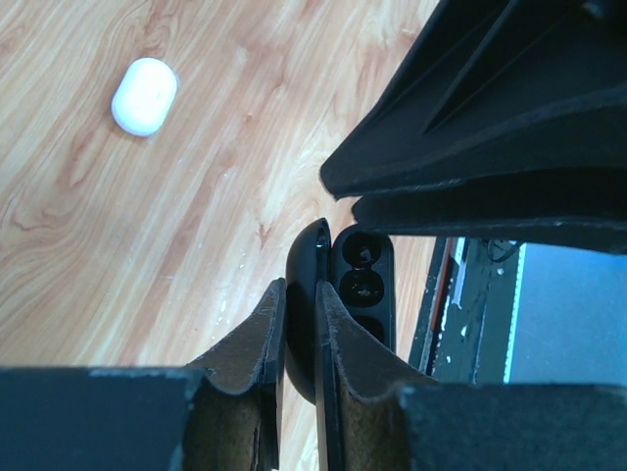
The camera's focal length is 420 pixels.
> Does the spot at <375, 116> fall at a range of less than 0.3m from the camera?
yes
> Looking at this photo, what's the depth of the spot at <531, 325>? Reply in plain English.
About 0.576m from the camera.
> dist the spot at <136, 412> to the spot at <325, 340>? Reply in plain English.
About 0.065m apart.
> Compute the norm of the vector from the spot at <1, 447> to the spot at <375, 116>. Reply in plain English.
approx 0.117m
